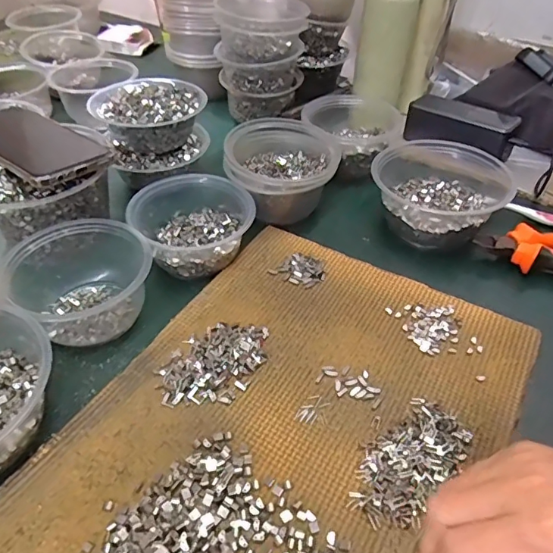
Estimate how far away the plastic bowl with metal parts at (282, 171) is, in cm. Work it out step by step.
Edge pixels: (222, 163), (339, 163)
Real span ≈ 12.5 cm
Span in the image = 339 − 222 = 117 px
Focal length ≈ 480 px
Distance = focal length × real span / span in the image = 480 × 12.5 / 117 = 51.3 cm
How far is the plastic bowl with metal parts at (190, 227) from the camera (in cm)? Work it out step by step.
Edge pixels: (125, 216), (255, 216)
Real span ≈ 12.6 cm
Span in the image = 255 − 125 = 130 px
Distance = focal length × real span / span in the image = 480 × 12.6 / 130 = 46.5 cm
